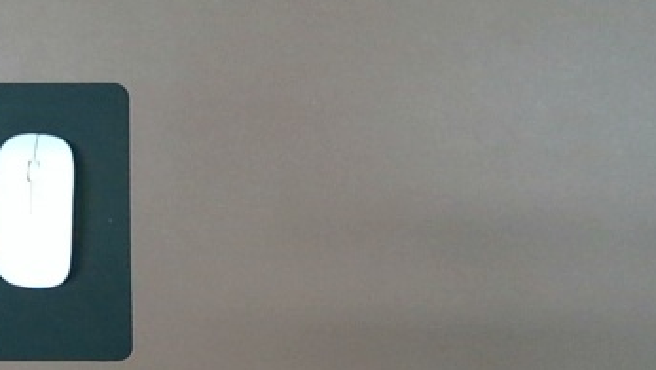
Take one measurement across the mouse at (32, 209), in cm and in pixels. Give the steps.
Real span ≈ 11.4 cm
Opposite edges: (32, 133), (32, 289)
Span in pixels = 289 − 133 = 156 px
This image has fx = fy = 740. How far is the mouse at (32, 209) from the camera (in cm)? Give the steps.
Distance = focal length × real span ÷ span in pixels = 740 × 11.4 ÷ 156 = 54.1 cm
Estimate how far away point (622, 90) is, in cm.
54.5
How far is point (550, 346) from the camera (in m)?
0.567
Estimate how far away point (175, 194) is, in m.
0.548
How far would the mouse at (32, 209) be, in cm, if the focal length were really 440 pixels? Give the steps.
Distance = focal length × real span ÷ span in pixels = 440 × 11.4 ÷ 156 = 32.2 cm
